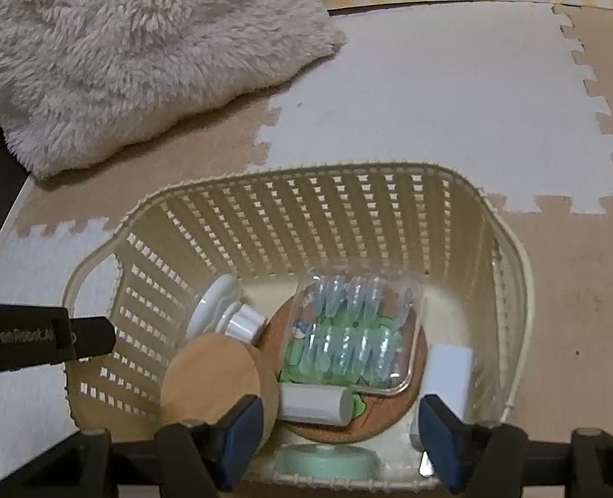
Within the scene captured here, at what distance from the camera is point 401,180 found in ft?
0.666

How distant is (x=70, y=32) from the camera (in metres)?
0.311

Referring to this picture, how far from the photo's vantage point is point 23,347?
11.6 cm

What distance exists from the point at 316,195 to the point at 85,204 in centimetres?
29.0

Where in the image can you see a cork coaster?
(408, 399)

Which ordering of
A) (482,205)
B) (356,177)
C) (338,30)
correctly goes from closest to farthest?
(482,205), (356,177), (338,30)

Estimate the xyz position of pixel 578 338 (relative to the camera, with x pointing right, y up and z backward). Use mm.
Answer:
(151, -47, -218)

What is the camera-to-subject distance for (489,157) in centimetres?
30.4

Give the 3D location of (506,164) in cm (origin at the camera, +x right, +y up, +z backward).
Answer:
(14.0, 6.2, -29.7)

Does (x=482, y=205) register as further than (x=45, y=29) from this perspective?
No

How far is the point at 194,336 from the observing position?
0.257 metres

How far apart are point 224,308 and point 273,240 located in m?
0.048

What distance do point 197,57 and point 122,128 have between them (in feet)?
0.318

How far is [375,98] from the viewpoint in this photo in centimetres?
37.2

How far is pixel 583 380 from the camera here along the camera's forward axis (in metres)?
0.205

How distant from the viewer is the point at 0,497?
0.054 meters

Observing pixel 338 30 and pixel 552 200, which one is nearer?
pixel 552 200

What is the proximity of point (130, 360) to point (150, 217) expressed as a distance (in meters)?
0.078
